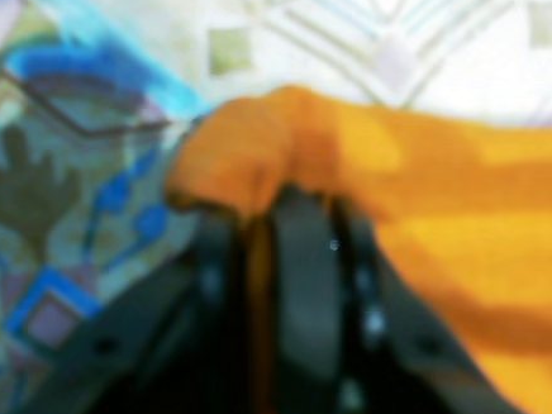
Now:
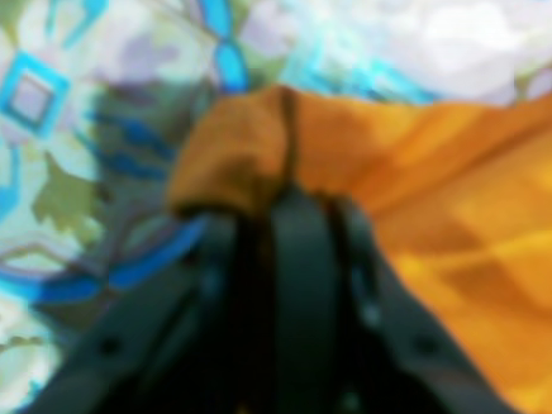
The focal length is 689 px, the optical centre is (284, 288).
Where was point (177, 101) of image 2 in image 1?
hidden
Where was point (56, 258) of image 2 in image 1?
out of view
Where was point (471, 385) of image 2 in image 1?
on the gripper
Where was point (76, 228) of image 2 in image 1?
out of view
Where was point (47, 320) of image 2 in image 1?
out of view
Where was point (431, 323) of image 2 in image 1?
on the gripper
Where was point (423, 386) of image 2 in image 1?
on the gripper
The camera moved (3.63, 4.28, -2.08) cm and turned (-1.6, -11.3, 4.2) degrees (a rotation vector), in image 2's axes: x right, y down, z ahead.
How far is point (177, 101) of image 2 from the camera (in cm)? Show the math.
In image 1: hidden, so can't triangulate
Depth by eye ≈ 14.0 cm
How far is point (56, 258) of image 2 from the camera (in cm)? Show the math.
In image 1: out of view, so can't triangulate
Depth by eye ≈ 15.1 cm
